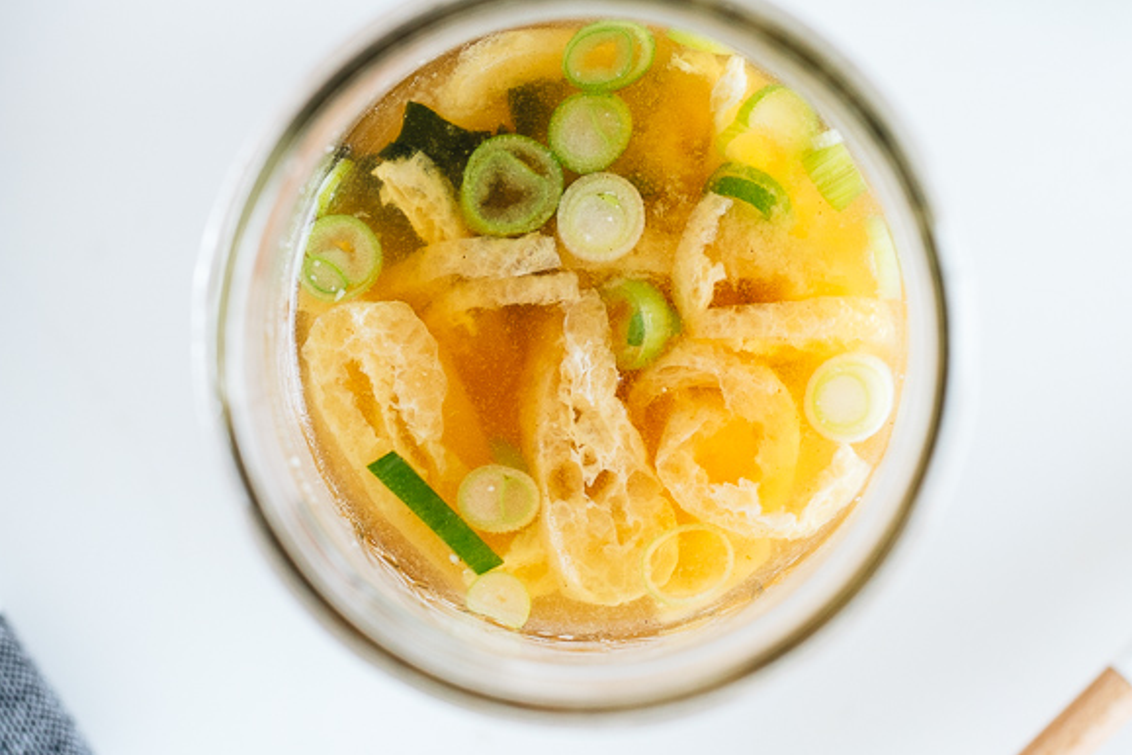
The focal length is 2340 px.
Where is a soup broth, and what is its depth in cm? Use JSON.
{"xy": [597, 327], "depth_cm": 27.2}
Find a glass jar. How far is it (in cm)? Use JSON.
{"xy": [278, 384], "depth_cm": 28.5}
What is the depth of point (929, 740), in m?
0.327
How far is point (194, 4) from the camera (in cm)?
32.1
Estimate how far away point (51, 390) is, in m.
0.322
